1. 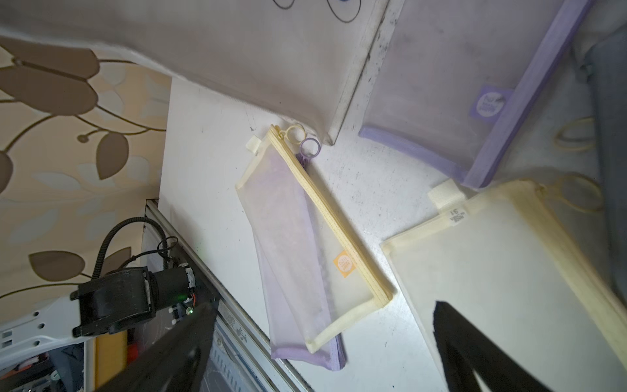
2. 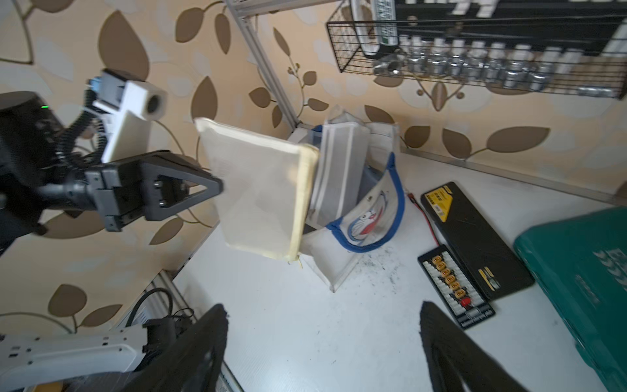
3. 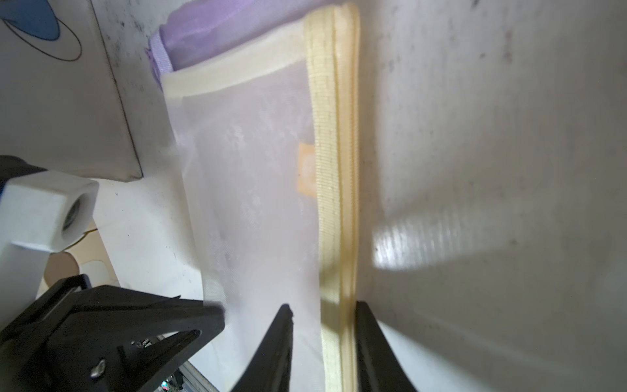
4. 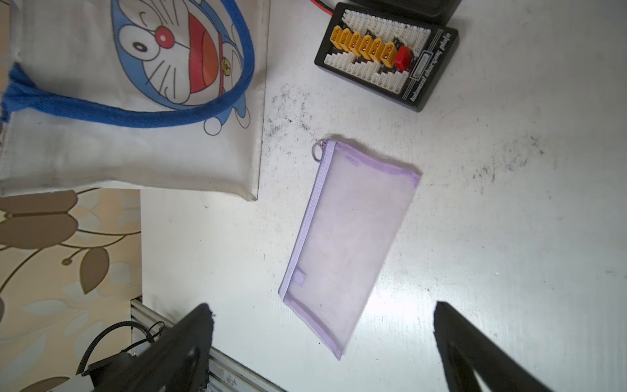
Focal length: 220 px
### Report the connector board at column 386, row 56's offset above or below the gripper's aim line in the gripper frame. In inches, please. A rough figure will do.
4 inches up

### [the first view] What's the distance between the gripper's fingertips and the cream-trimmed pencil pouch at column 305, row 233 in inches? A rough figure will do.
7 inches

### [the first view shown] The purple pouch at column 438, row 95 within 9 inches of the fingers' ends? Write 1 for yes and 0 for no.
1

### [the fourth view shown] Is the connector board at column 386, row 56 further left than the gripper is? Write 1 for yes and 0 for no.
0

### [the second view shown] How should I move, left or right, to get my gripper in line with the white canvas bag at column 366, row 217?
right

